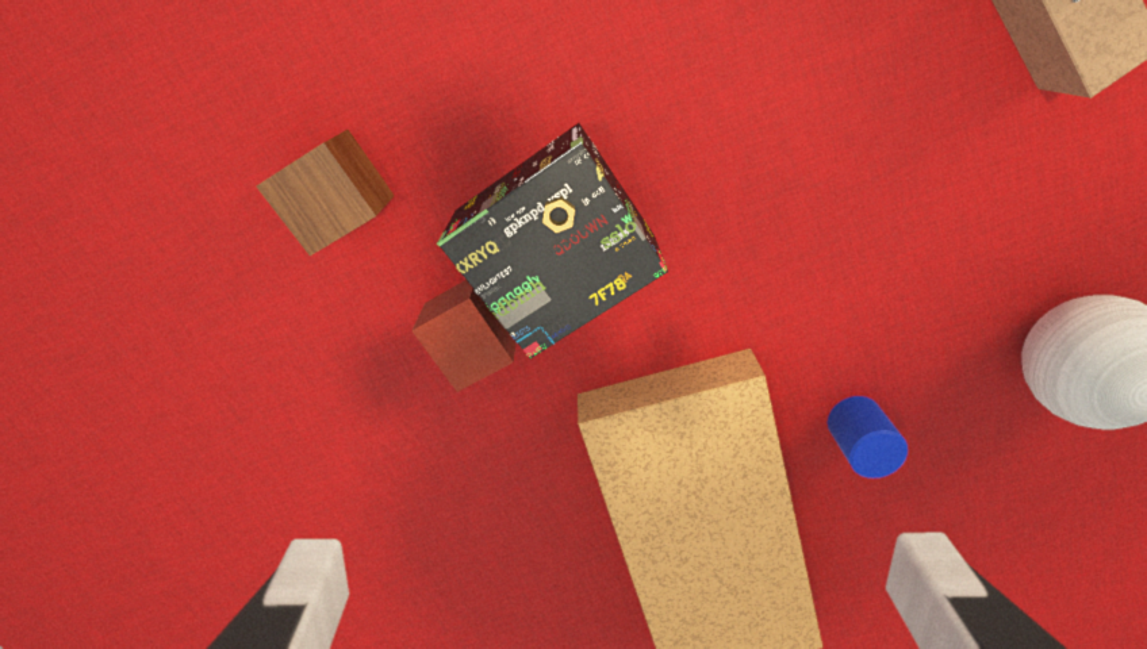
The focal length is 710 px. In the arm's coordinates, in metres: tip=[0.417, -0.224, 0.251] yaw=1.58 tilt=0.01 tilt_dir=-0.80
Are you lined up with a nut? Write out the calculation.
Nut: pixel (564, 222)
Where the gripper would land: (586, 217)
Error right in the image ≈ -0.010 m
Error up in the image ≈ -0.001 m
Image right, in the arm's axes = (cos(yaw), sin(yaw)) = (cos(1.58), sin(1.58)) = (-0.009, 1.000)
Image up, in the arm's axes = (-sin(yaw), cos(yaw)) = (-1.000, -0.009)
Move = error right × image right + error up × image up = -0.010 × (-0.009, 1.000) + (-0.001) × (-1.000, -0.009) = (0.001, -0.010) m
Target = tip + move = (0.417, -0.224) + (0.001, -0.010) = (0.418, -0.234) m
Length of the move = √(0.001² + (-0.010)²) = 0.010 m
Lined up (within 0.02 m)? 0.010 < 0.02, so yes
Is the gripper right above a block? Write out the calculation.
Block: pixel (463, 335)
Where the gripper would land: (586, 217)
Error right in the image ≈ -0.062 m
Error up in the image ≈ -0.068 m
Image right, in the arm's axes = (cos(yaw), sin(yaw)) = (cos(1.58), sin(1.58)) = (-0.009, 1.000)
Image up, in the arm's axes = (-sin(yaw), cos(yaw)) = (-1.000, -0.009)
Move = error right × image right + error up × image up = -0.062 × (-0.009, 1.000) + (-0.068) × (-1.000, -0.009) = (0.069, -0.061) m
Target = tip + move = (0.417, -0.224) + (0.069, -0.061) = (0.486, -0.285) m
Length of the move = √(0.069² + (-0.061)²) = 0.092 m
Lined up (within 0.02 m)? 0.092 ≥ 0.02, so no
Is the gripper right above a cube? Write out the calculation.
Cube: pixel (326, 192)
Where the gripper would land: (586, 217)
Error right in the image ≈ -0.120 m
Error up in the image ≈ 0.006 m
Image right, in the arm's axes = (cos(yaw), sin(yaw)) = (cos(1.58), sin(1.58)) = (-0.009, 1.000)
Image up, in the arm's axes = (-sin(yaw), cos(yaw)) = (-1.000, -0.009)
Move = error right × image right + error up × image up = -0.120 × (-0.009, 1.000) + 0.006 × (-1.000, -0.009) = (-0.005, -0.120) m
Target = tip + move = (0.417, -0.224) + (-0.005, -0.120) = (0.412, -0.344) m
Length of the move = √((-0.005)² + (-0.120)²) = 0.120 m
Lined up (within 0.02 m)? 0.120 ≥ 0.02, so no
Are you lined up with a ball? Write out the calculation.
Ball: pixel (1090, 361)
Where the gripper would land: (586, 217)
Error right in the image ≈ 0.247 m
Error up in the image ≈ -0.071 m
Image right, in the arm's axes = (cos(yaw), sin(yaw)) = (cos(1.58), sin(1.58)) = (-0.009, 1.000)
Image up, in the arm's axes = (-sin(yaw), cos(yaw)) = (-1.000, -0.009)
Move = error right × image right + error up × image up = 0.247 × (-0.009, 1.000) + (-0.071) × (-1.000, -0.009) = (0.069, 0.248) m
Target = tip + move = (0.417, -0.224) + (0.069, 0.248) = (0.486, 0.024) m
Length of the move = √(0.069² + 0.248²) = 0.257 m
Lined up (within 0.02 m)? 0.257 ≥ 0.02, so no
